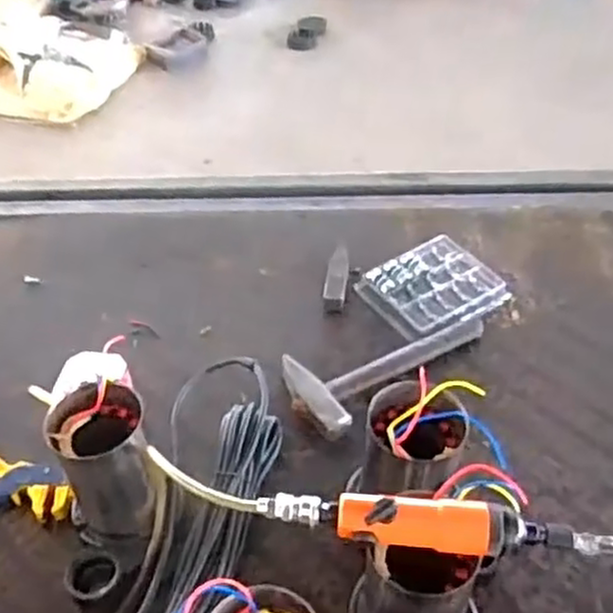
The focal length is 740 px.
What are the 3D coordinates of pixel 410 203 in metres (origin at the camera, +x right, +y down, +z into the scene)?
(0.163, -0.161, 1.172)

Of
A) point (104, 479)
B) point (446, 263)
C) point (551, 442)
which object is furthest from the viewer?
point (446, 263)

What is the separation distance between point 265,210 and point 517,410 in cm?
48.3

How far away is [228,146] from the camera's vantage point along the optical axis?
2906 mm

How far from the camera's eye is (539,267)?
1.116 metres

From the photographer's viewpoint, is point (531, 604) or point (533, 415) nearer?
point (531, 604)

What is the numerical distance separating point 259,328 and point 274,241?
156 millimetres

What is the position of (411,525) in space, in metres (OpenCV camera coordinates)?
(0.081, 0.171, 0.572)

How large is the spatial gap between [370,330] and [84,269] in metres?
0.426

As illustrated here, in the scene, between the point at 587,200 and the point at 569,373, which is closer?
the point at 569,373

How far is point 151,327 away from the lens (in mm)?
1020

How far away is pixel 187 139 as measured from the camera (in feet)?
9.393

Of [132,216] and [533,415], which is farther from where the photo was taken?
[132,216]

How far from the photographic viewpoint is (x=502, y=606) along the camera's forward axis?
28.89 inches

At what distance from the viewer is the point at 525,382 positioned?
0.938m

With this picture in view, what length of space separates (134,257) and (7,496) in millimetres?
403

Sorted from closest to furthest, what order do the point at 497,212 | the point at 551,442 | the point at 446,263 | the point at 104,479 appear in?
the point at 104,479 → the point at 551,442 → the point at 446,263 → the point at 497,212

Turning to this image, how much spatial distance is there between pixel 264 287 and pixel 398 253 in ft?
0.670

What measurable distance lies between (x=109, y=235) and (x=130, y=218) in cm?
3.9

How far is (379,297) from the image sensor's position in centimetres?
102.3

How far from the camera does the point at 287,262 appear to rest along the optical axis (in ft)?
3.578

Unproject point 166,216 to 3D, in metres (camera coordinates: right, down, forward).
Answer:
(-0.211, -0.136, 1.115)

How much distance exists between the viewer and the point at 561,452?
2.899 ft
